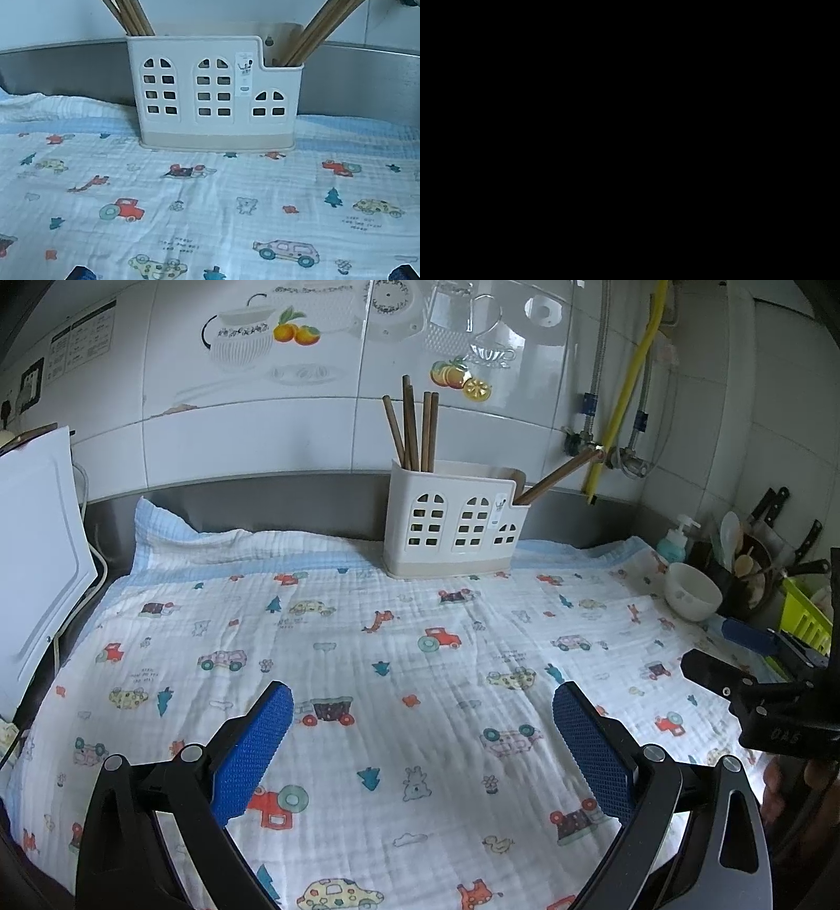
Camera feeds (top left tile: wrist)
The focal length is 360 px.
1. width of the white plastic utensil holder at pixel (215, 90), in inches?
7.2 in
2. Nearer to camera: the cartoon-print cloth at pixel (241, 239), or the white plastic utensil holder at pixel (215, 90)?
the cartoon-print cloth
